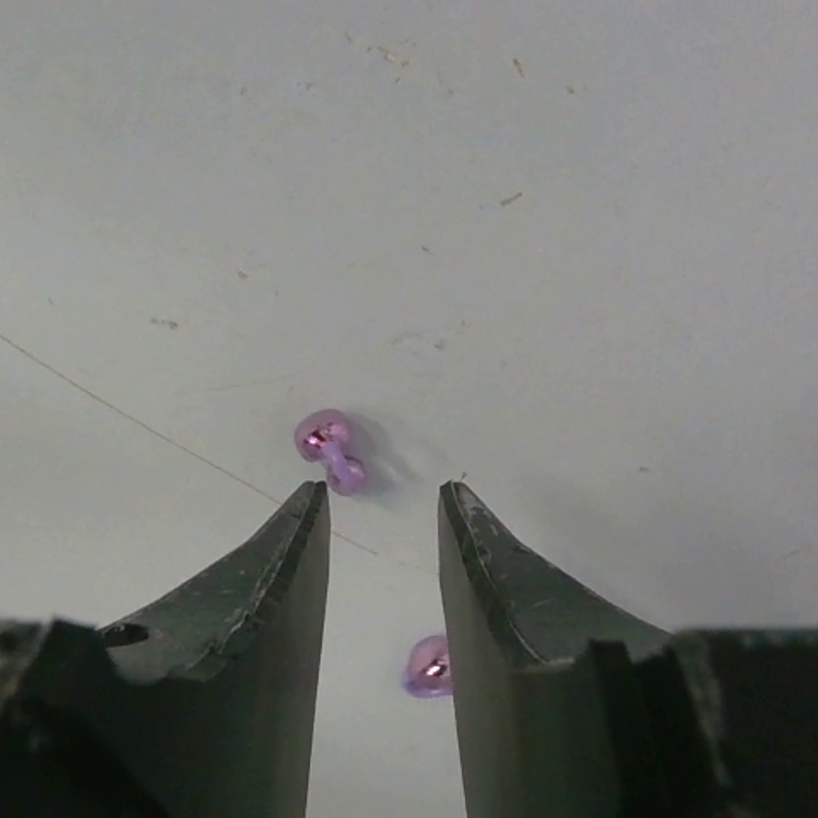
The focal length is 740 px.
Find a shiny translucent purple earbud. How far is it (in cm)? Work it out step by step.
Pixel: (326, 430)
Endpoints: (316, 412), (343, 493)
Size in pixels = sqrt((343 - 316)^2 + (493 - 412)^2) = 85 px
Real size ≈ 2.7 cm
Depth = focal length * real size / size in pixels = 740 * 2.7 / 85 = 23.5 cm
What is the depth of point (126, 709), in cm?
4.3
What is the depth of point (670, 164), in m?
0.232
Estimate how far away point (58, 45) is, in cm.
18.8
